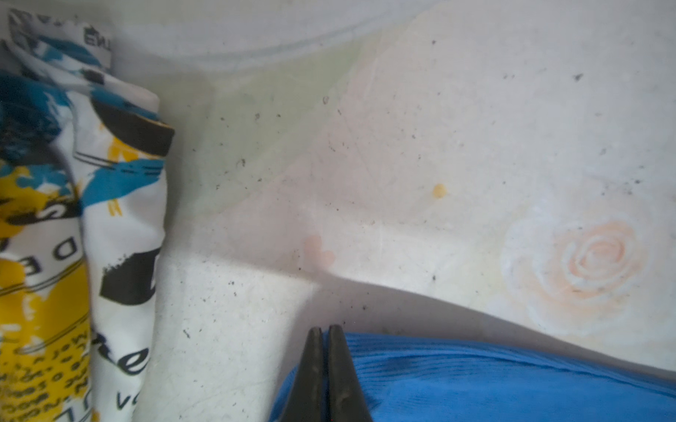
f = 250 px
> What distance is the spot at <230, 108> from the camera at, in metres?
0.096 metres, roughly.
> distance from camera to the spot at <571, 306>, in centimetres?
Estimated at 13.2 centimetres.
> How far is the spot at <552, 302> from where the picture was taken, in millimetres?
Estimated at 130 millimetres.
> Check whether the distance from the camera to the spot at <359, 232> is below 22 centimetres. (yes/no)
Yes.
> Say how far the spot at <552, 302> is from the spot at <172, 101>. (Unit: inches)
It's about 7.6 inches.
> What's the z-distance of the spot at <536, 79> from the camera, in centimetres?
I'd estimate 10.4 centimetres.
